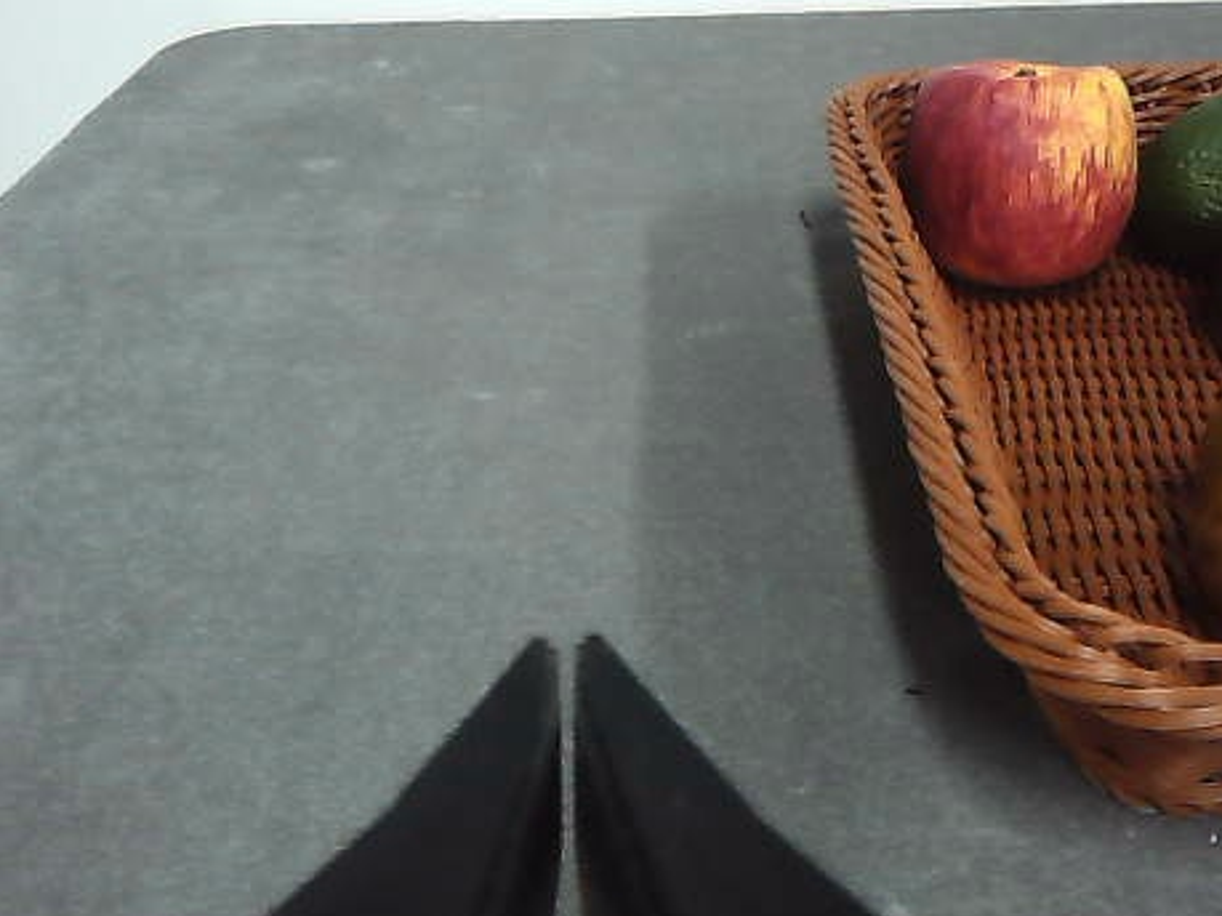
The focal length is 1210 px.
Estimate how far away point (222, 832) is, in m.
0.25
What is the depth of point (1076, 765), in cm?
25.2
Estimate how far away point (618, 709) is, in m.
0.10
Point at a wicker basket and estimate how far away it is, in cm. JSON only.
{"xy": [1055, 406], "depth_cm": 34.2}
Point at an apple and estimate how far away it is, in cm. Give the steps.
Pixel: (1018, 161)
Edge pixels: (1019, 62), (1019, 286)
Size in pixels = 286 − 62 = 224 px
Physical size ≈ 6.8 cm
Distance from the camera = focal length × physical size / size in pixels = 1210 × 6.8 / 224 = 36.7 cm
